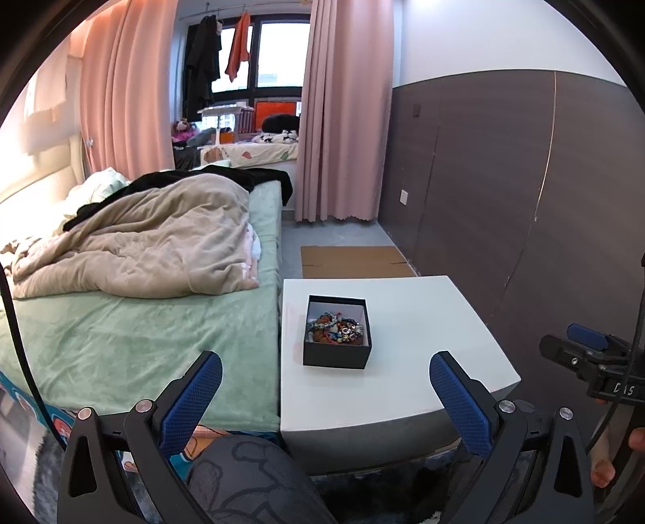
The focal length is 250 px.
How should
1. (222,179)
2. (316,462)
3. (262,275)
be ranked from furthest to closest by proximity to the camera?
(222,179), (262,275), (316,462)

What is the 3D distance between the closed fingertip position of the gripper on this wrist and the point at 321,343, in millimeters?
236

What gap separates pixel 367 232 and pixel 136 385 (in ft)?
6.03

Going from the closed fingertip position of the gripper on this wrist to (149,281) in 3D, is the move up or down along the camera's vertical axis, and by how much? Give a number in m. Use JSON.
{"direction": "up", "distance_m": 0.032}

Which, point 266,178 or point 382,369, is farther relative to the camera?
point 266,178

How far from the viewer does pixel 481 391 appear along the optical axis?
0.07 metres

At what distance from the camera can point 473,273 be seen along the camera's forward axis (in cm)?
94.1

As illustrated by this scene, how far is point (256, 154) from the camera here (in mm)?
1670

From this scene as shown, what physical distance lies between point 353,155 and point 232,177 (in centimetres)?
94.0

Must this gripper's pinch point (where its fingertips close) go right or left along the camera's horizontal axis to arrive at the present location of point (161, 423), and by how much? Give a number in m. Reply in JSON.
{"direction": "left", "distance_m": 0.054}

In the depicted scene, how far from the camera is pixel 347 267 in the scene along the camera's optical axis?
4.889 ft

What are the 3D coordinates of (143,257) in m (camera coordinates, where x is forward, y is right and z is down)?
(0.514, -0.465, -0.059)

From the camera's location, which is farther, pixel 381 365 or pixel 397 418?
pixel 381 365

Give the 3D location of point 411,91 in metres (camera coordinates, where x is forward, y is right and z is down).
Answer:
(1.224, 0.578, -1.261)

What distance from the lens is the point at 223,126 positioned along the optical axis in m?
2.08

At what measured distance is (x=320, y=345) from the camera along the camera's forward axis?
0.36 meters

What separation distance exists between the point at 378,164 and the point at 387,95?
56.5cm

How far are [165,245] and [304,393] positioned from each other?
1.694 ft

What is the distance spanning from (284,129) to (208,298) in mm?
1739

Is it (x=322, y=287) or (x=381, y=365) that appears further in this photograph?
(x=322, y=287)

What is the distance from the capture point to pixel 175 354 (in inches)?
14.88

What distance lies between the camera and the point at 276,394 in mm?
349

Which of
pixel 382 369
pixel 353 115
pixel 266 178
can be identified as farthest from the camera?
pixel 353 115

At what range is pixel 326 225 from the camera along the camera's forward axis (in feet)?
6.51

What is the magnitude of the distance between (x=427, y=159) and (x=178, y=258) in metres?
1.34

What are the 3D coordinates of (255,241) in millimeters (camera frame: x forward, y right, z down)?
(737, -211, -119)

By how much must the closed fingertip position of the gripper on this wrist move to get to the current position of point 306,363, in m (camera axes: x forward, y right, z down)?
(0.256, -0.030, 0.099)
